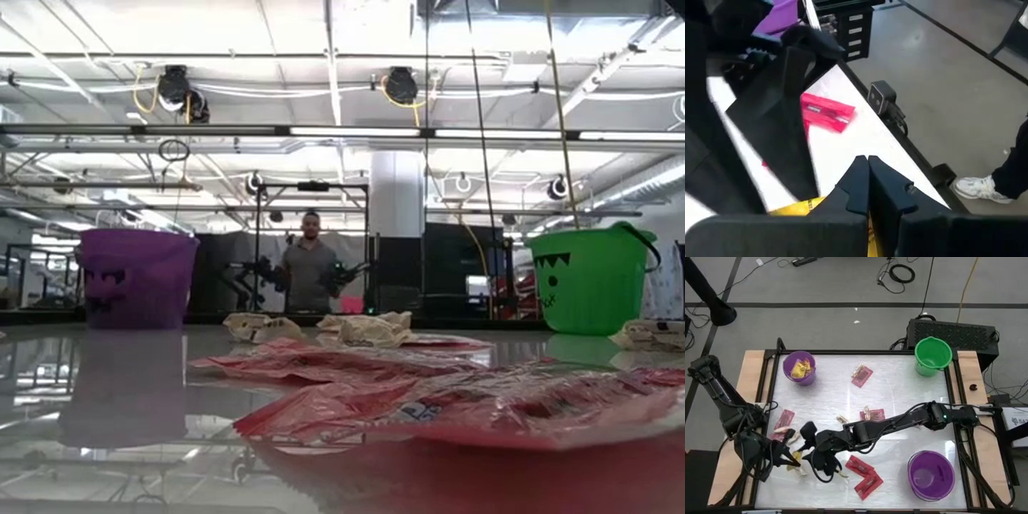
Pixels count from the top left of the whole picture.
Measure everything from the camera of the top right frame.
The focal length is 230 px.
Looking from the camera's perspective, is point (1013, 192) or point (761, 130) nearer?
point (761, 130)

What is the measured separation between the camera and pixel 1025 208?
119.2 centimetres

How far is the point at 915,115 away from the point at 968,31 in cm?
138.8

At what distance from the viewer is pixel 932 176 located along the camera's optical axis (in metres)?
0.336

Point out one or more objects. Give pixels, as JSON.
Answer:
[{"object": "yellow packet", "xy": [802, 209]}]

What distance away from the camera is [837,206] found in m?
0.061

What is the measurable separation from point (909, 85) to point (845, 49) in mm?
1106

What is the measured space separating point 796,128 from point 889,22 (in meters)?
2.645

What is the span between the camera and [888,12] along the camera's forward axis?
2.630 metres

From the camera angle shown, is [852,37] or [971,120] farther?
[971,120]

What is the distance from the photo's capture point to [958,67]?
196.9 cm

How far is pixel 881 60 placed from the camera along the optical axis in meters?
2.013

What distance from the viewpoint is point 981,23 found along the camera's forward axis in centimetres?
249.9

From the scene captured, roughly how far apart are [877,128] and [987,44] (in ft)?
7.636

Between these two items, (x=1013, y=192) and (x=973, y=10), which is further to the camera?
(x=973, y=10)

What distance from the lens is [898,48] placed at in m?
2.141

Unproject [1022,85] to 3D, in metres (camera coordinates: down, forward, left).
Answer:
(-0.328, 1.836, -1.279)

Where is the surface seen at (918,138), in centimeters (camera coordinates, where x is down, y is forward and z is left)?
(6.5, 146.7, -38.4)
